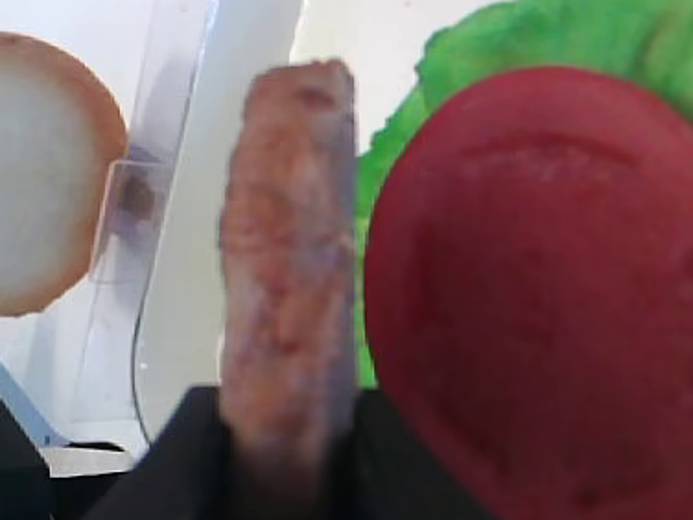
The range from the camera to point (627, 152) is 14.1 cm.
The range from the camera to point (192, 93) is 25.1 cm.
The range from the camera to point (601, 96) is 14.5 cm.
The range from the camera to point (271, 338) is 9.9 cm.
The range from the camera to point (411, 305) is 17.5 cm.
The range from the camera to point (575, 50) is 16.1 cm.
